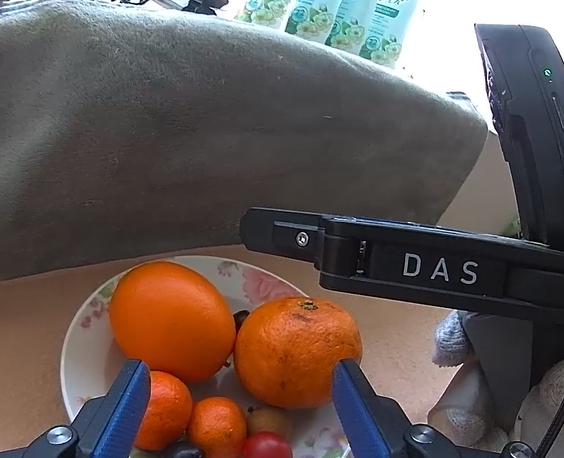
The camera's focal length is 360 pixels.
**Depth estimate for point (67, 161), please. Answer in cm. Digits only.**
16.5

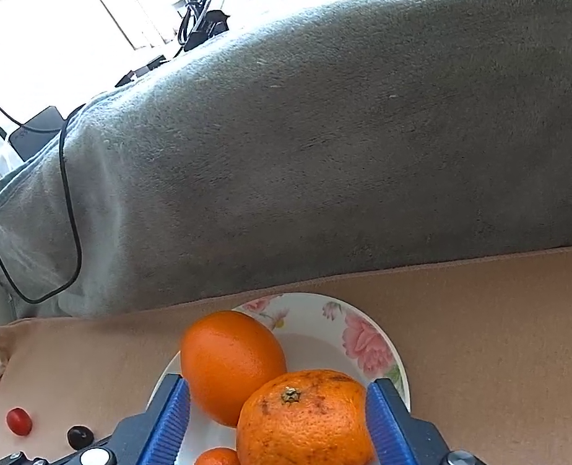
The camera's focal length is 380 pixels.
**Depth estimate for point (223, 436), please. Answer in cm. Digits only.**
22.4

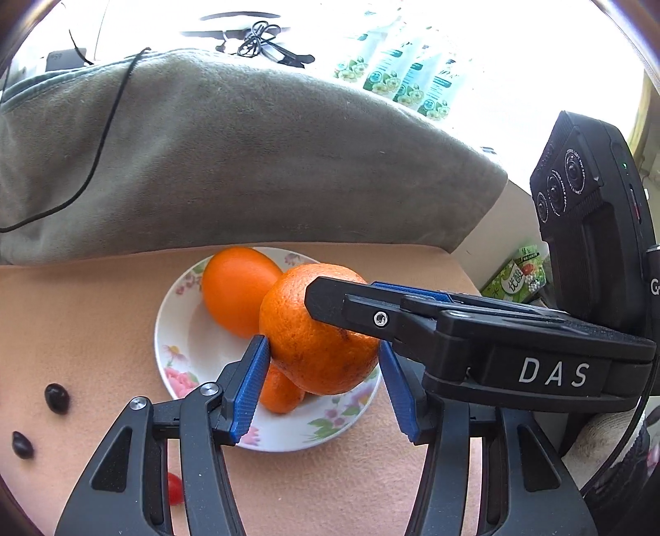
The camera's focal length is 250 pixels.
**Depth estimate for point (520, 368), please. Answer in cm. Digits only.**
4.1

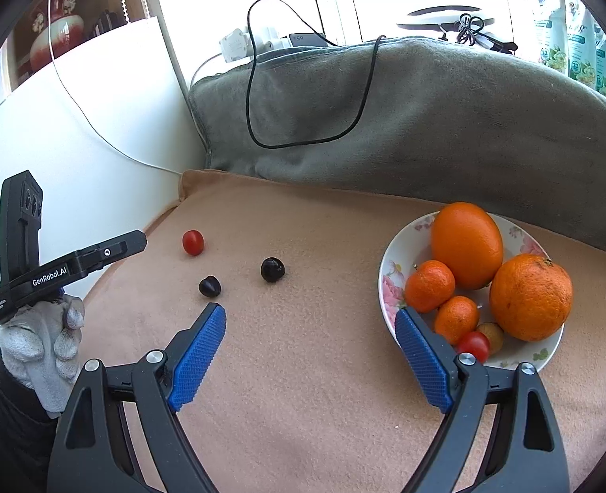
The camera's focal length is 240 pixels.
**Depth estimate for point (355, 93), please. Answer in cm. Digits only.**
21.0

